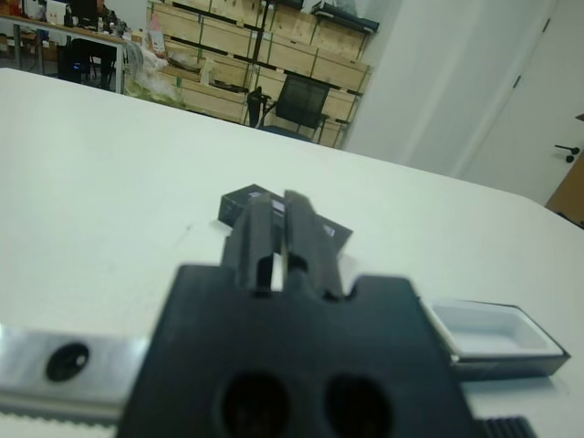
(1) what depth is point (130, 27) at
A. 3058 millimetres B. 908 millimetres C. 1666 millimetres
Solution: A. 3058 millimetres
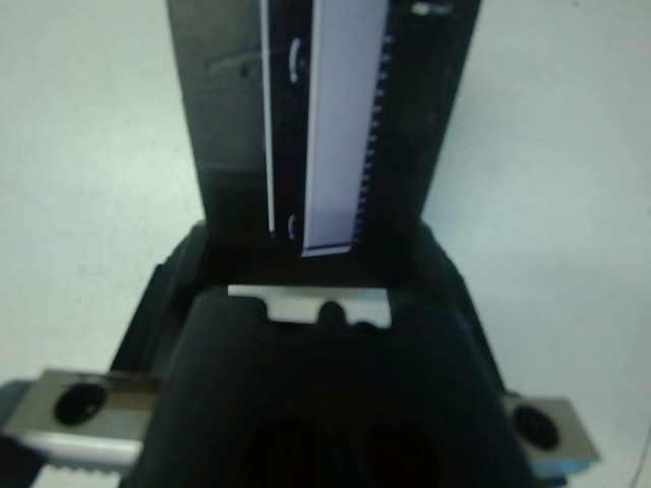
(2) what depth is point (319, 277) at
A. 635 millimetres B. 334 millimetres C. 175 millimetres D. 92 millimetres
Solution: D. 92 millimetres
